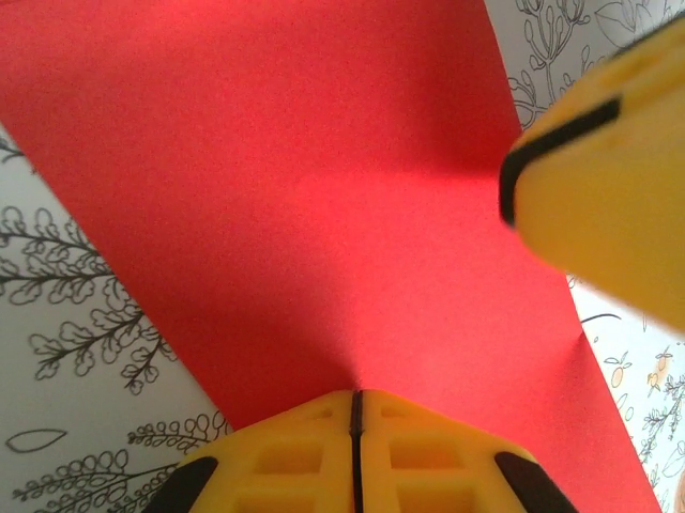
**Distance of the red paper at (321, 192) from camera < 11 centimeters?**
Yes

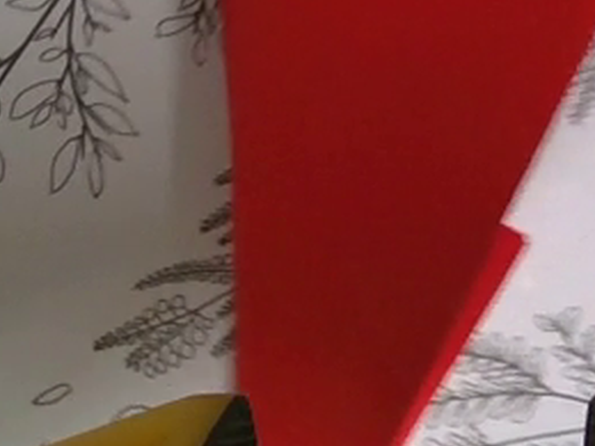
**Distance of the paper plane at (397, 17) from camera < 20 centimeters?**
Yes

